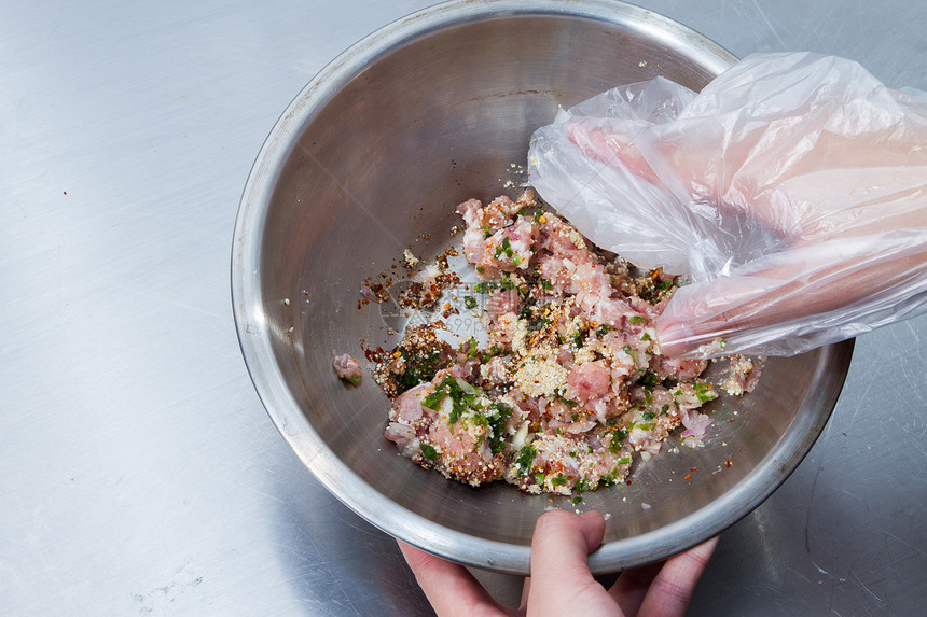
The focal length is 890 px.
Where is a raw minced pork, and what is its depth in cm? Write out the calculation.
Position in the image: (547, 365)
Endpoints: (375, 378), (757, 365)
Size in pixels = sqrt((757 - 375)**2 + (378 - 365)**2) = 382 px
Actual size ~ 14.5 cm
Distance from the camera = focal length * actual size / size in pixels = 890 * 14.5 / 382 = 33.8 cm
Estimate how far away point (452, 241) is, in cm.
37.9
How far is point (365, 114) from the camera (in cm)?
32.9
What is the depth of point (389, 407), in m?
0.342
